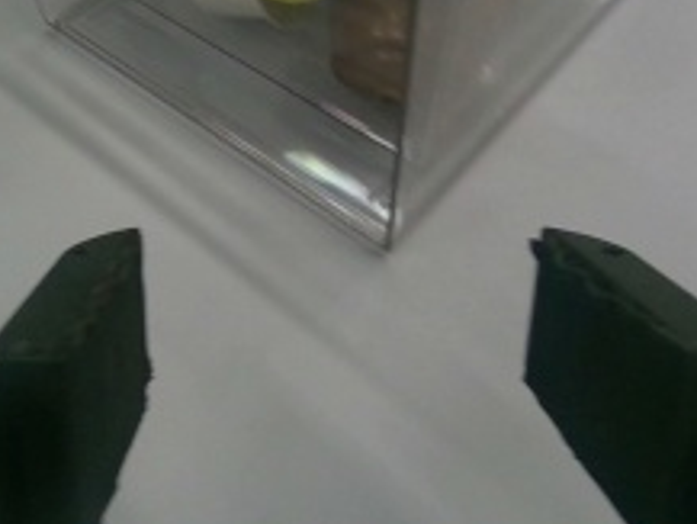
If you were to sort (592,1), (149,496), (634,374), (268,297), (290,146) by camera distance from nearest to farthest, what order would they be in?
1. (634,374)
2. (149,496)
3. (268,297)
4. (290,146)
5. (592,1)

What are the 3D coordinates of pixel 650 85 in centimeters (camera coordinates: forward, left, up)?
(23.0, -9.5, 5.6)

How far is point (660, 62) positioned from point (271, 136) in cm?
12.9

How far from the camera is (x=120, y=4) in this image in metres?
0.25

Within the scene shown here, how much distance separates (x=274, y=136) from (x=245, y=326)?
0.214 feet

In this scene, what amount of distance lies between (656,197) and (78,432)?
183 millimetres

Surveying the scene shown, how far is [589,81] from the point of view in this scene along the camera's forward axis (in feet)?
0.76

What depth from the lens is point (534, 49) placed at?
22.4 cm

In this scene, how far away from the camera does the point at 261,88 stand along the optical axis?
0.23 m

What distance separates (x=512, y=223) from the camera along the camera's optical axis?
0.663 ft

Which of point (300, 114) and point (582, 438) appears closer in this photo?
point (582, 438)

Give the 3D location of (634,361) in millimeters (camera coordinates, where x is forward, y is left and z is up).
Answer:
(83, -32, -11)

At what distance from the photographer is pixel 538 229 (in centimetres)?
20.2

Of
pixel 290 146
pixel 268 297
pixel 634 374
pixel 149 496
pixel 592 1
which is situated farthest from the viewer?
pixel 592 1

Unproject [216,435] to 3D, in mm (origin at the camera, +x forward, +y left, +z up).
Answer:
(170, 33, -42)

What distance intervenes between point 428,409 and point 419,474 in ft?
0.05

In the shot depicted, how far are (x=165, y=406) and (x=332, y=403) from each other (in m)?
0.04

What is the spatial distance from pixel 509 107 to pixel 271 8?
0.263 ft

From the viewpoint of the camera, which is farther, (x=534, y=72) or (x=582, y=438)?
(x=534, y=72)

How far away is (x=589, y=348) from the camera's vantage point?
0.09m

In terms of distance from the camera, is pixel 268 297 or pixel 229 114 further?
pixel 229 114

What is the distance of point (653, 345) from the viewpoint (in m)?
0.08

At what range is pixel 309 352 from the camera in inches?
7.14
